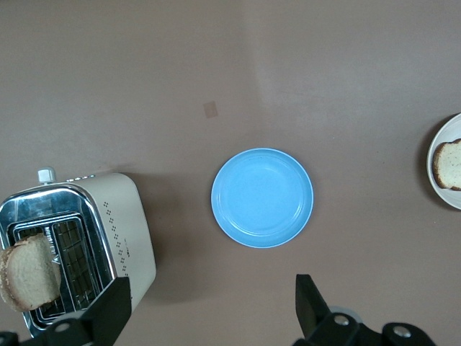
If the toaster slid a bit rightward in the camera's view, would the room between it and the gripper become larger or smaller? Return JSON.
Answer: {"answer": "smaller"}
Quick one, camera's view: which side of the toaster is farther from the gripper, left or right? Return JSON.
Answer: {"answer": "left"}
